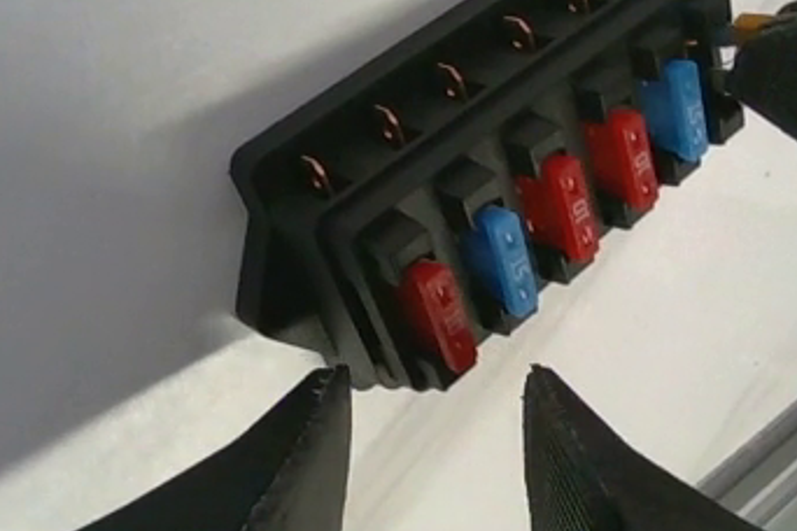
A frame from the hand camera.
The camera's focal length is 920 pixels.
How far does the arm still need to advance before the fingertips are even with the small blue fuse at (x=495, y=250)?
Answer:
1.0 centimetres.
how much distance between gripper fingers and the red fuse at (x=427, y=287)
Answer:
2.1 centimetres.
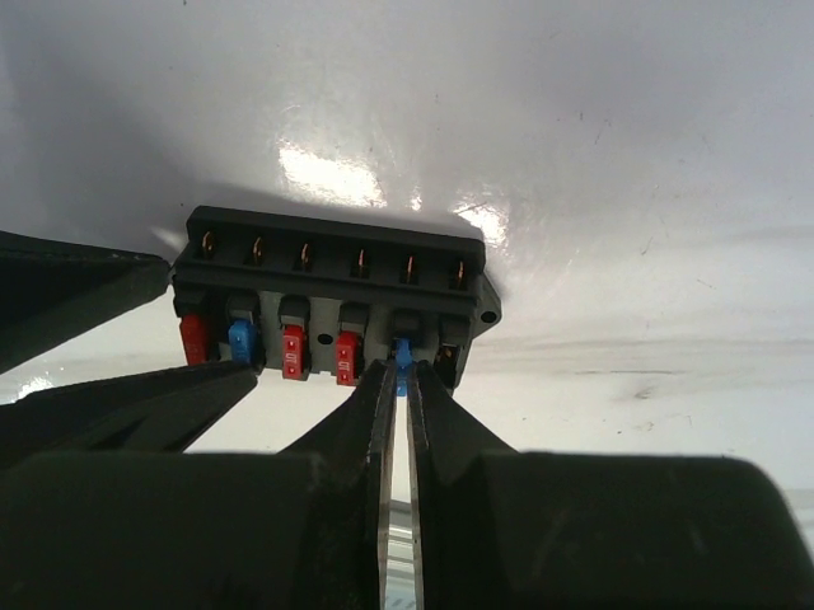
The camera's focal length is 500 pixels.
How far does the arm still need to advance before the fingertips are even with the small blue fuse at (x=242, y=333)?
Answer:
0.6 centimetres.
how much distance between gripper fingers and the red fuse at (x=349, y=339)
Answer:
1.5 centimetres.
